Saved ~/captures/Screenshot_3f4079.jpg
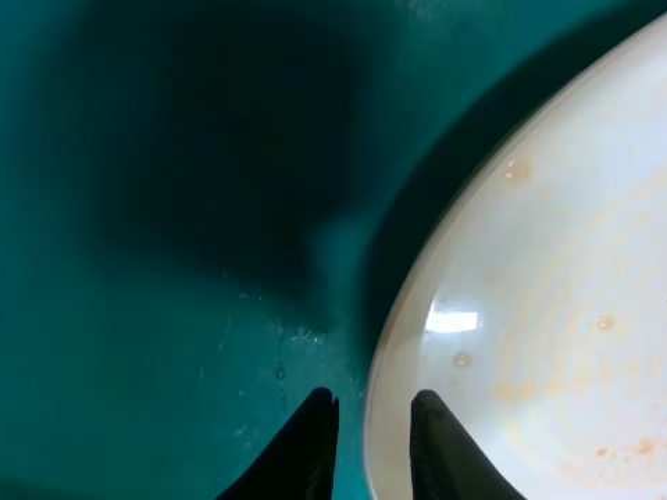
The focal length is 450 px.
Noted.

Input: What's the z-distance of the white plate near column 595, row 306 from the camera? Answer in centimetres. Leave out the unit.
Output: 10.1
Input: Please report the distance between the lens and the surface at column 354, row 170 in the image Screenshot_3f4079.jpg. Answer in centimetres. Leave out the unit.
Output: 9.1
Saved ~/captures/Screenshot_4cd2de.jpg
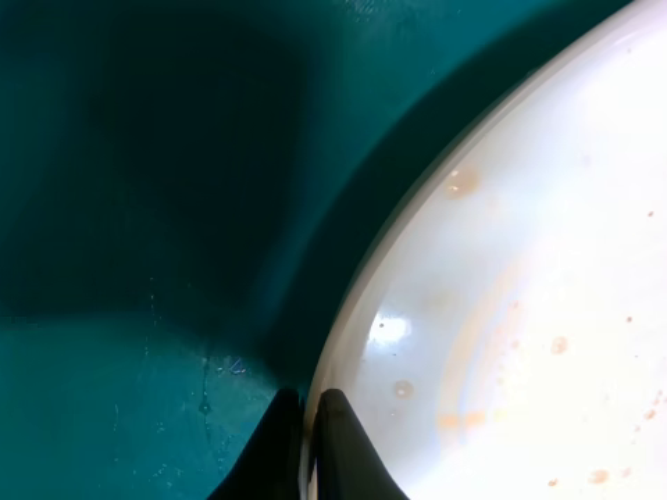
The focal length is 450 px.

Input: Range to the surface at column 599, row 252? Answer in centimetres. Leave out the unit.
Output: 10.5
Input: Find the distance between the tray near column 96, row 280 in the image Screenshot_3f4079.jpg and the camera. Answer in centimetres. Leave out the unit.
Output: 10.0
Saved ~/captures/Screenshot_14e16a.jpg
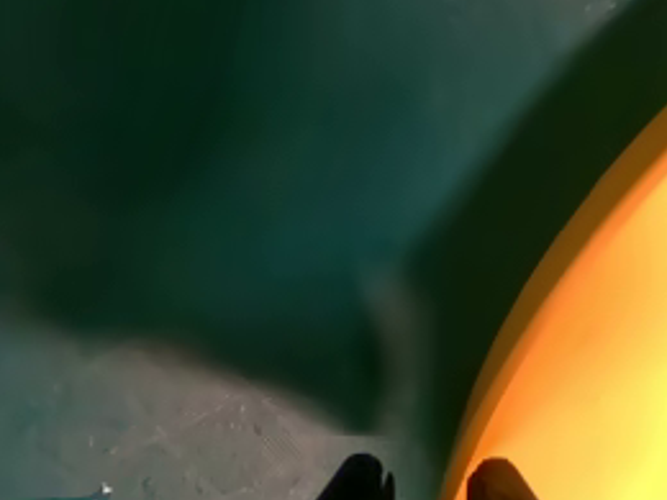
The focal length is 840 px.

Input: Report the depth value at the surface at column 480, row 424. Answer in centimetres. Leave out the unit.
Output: 10.4
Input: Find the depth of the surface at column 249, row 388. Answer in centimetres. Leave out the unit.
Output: 10.3
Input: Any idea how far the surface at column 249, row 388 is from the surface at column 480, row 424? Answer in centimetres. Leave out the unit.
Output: 2.9
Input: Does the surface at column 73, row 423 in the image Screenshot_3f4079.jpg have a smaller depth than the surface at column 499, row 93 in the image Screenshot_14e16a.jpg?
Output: nope
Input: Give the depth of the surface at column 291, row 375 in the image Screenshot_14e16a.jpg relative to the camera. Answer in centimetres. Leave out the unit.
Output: 10.2
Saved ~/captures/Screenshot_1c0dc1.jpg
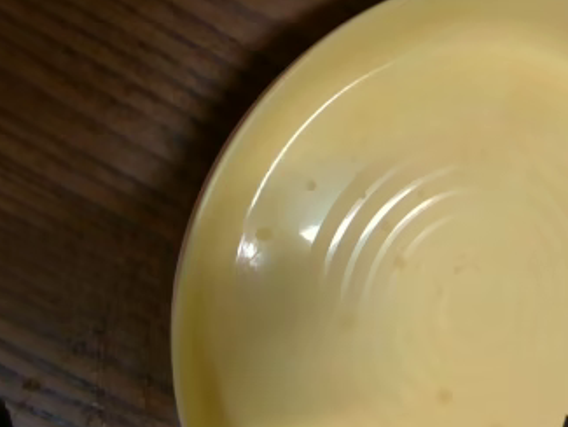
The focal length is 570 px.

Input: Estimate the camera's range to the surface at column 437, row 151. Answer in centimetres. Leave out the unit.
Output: 16.5
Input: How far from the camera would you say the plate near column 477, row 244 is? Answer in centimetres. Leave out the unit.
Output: 17.3
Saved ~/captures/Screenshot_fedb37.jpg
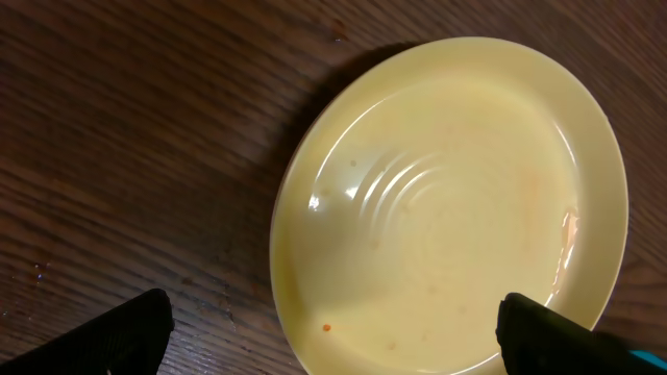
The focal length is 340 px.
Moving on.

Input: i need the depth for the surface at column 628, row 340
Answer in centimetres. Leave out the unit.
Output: 23.4
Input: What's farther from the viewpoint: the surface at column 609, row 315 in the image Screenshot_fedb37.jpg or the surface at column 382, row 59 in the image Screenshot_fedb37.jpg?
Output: surface at column 609, row 315 in the image Screenshot_fedb37.jpg
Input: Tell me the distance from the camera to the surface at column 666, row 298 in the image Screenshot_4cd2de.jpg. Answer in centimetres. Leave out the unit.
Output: 11.5
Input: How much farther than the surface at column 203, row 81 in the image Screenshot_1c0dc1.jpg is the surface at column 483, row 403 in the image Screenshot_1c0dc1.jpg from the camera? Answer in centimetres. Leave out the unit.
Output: 2.4
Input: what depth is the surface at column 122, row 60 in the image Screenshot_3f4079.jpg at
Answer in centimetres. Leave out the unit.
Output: 8.2
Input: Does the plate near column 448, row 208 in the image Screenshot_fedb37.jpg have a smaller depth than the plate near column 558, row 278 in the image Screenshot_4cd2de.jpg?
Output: nope
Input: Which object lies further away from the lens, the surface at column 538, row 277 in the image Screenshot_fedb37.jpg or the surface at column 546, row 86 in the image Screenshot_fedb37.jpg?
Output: surface at column 538, row 277 in the image Screenshot_fedb37.jpg
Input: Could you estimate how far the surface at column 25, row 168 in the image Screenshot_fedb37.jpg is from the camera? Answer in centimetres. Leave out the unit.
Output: 13.6
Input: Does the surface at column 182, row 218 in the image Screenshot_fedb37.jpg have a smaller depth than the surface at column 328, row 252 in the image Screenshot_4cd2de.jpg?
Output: nope
